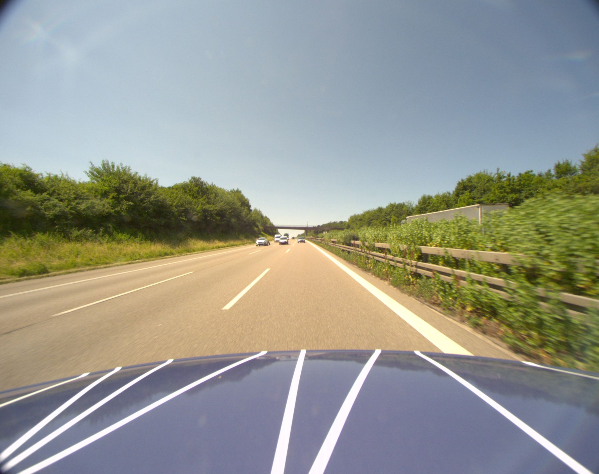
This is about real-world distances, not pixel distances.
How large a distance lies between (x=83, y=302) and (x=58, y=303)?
0.77 metres

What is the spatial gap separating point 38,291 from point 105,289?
98.4 inches

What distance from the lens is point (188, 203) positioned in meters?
40.0

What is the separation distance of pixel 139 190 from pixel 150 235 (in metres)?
5.91

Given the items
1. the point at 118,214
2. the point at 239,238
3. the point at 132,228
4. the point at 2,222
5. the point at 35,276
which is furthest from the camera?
the point at 239,238

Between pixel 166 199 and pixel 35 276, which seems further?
pixel 166 199

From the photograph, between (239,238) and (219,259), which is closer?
(219,259)

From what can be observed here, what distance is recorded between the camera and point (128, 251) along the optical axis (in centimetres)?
2075

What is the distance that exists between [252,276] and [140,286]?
4.20 meters

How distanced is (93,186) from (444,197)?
5353 cm

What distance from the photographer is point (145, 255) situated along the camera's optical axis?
21.2 m

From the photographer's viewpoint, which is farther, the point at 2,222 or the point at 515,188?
the point at 515,188

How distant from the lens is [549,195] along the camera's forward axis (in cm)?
2453

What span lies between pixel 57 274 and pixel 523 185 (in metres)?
46.0

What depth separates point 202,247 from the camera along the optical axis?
114ft

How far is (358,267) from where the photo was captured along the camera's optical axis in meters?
10.7

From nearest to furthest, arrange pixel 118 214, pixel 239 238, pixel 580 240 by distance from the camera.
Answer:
pixel 580 240, pixel 118 214, pixel 239 238

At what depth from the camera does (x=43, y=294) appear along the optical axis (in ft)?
25.8

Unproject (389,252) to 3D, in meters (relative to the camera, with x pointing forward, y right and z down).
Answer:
(8.42, 3.47, 0.59)

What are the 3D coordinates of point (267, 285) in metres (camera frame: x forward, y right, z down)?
(7.68, -1.10, 1.70)

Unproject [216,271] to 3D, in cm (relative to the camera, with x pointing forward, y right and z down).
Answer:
(1179, -439, 181)

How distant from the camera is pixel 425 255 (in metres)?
5.90

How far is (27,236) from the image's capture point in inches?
605
